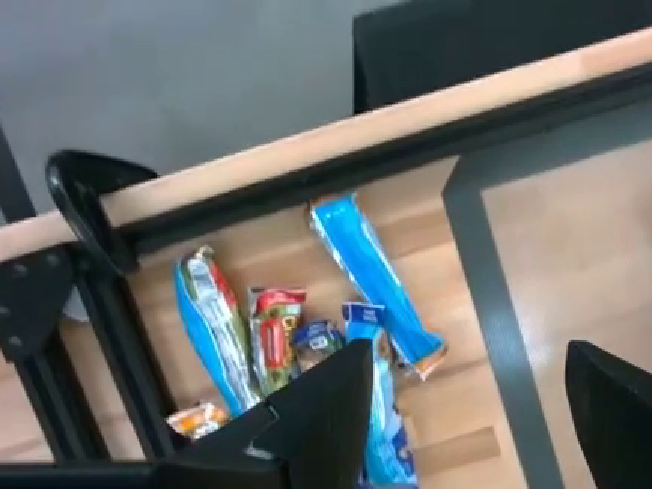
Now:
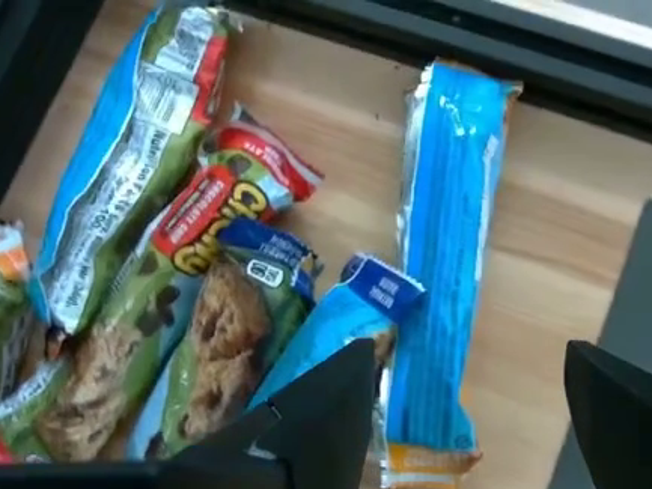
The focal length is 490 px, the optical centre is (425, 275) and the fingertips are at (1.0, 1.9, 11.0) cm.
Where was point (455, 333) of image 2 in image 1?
[404, 308]
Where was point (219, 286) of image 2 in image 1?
[306, 362]
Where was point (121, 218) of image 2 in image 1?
[246, 367]
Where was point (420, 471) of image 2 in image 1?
[431, 364]
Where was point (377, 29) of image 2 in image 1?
[273, 208]
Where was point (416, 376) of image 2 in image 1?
[404, 337]
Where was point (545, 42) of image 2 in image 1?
[351, 166]
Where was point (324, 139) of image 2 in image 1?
[289, 266]
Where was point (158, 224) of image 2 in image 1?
[264, 359]
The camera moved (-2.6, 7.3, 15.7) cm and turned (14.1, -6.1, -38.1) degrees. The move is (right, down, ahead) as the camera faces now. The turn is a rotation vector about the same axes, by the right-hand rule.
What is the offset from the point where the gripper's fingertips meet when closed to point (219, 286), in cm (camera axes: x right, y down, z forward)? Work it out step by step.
Same point in image 1: (306, 362)
Lens distortion: small
Without the rotation = (306, 362) rotated by (-14.1, 6.1, 38.1) degrees = (284, 400)
Shift in y = 400 - 286 = 114 px
Pixels from centre = 400 - 275 = 125 px
Depth = (focal length * move down - pixels from centre * move ahead) / shift = (490 * 7.3 - 125 * 15.7) / 114 = (3577 - 1962.5) / 114 = 1614.5 / 114 = 14.2 cm
Right of the camera = (x - centre x) * depth / focal length = (219 - 425) * 14.2 / 490 = -6.0 cm
Down from the camera = (y - centre y) * depth / focal length = (286 - 275) * 14.2 / 490 = 0.3 cm
Offset = (right, down, depth) - fingertips = (-6.0, 0.3, 14.2) - (1.0, 1.9, 11.0) = (-7.0, -1.6, 3.2) cm
Between the fingers? no
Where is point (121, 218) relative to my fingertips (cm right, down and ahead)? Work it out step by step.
Same point in image 1: (246, 367)
Lens distortion: small
Without the rotation = (246, 367) rotated by (-14.1, 6.1, 38.1) degrees = (236, 366)
Shift in y = 366 - 218 = 148 px
Pixels from centre = 366 - 275 = 91 px
Depth = (focal length * move down - pixels from centre * move ahead) / shift = (490 * 7.3 - 91 * 15.7) / 148 = (3577 - 1428.7) / 148 = 2148.3 / 148 = 14.5 cm
Right of the camera = (x - centre x) * depth / focal length = (121 - 425) * 14.5 / 490 = -9.0 cm
Down from the camera = (y - centre y) * depth / focal length = (218 - 275) * 14.5 / 490 = -1.7 cm
Offset = (right, down, depth) - fingertips = (-9.0, -1.7, 14.5) - (1.0, 1.9, 11.0) = (-10.0, -3.6, 3.5) cm
Between the fingers? no
